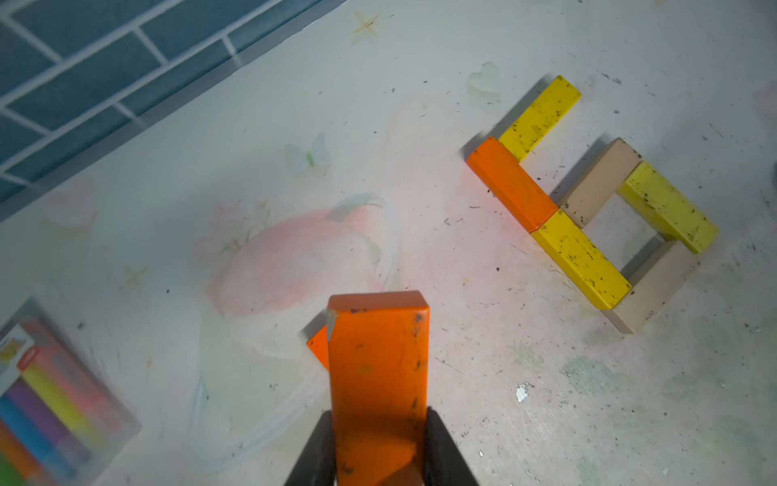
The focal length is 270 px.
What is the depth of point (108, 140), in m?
0.262
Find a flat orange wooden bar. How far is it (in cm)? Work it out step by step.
Location: (378, 357)
Endpoints: (330, 388), (427, 388)
Size in pixels = 427 - 330 = 97 px
Actual size ≈ 2.8 cm
Distance = focal length · actual size / size in pixels = 270 · 2.8 / 97 = 7.8 cm
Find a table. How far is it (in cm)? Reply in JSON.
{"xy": [484, 400], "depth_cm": 24.0}
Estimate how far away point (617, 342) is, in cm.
24.8
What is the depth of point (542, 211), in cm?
24.4
